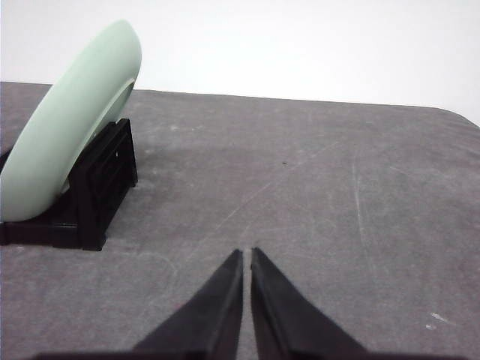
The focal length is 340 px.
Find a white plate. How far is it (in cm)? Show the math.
Position in the image: (87, 99)
Endpoints: (40, 103), (89, 140)
Apparent size = √((89 − 40)² + (140 − 103)²) = 61 px
Physical size ≈ 4.4 cm
Depth = focal length × physical size / apparent size = 340 × 4.4 / 61 = 24.5 cm
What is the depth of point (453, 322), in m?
0.256
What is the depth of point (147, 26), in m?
0.649
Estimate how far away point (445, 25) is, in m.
0.642
